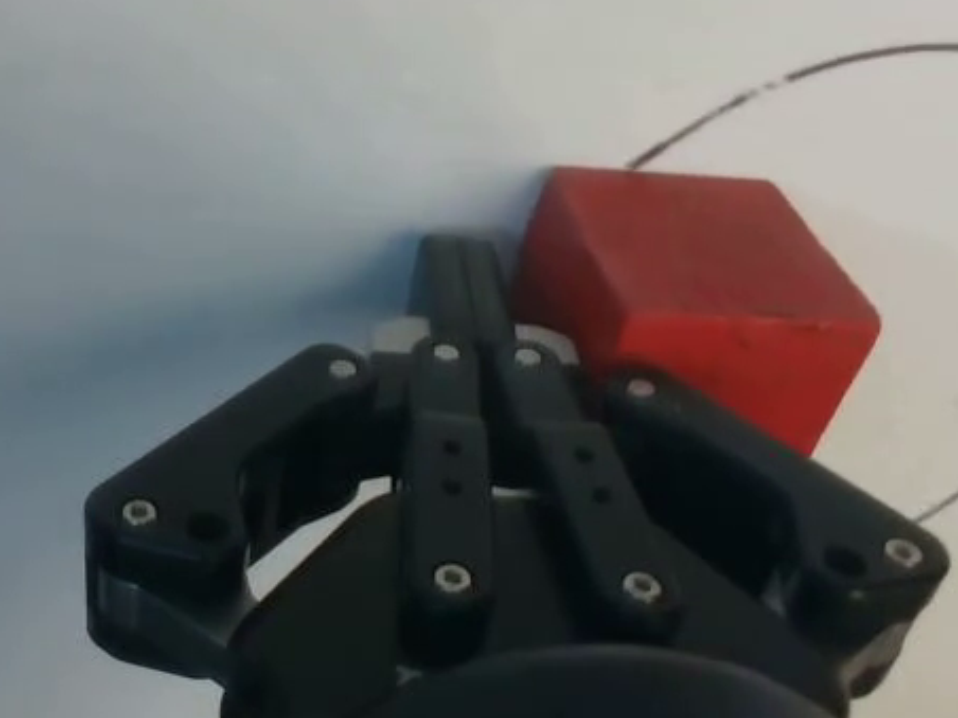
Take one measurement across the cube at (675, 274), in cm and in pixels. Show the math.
Real size ≈ 7.1 cm
Opposite edges: (529, 217), (869, 350)
Apparent size = sqrt((869 - 529)^2 + (350 - 217)^2) = 365 px
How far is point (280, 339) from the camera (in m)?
0.279
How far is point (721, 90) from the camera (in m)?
0.251
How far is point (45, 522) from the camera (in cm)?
30.8
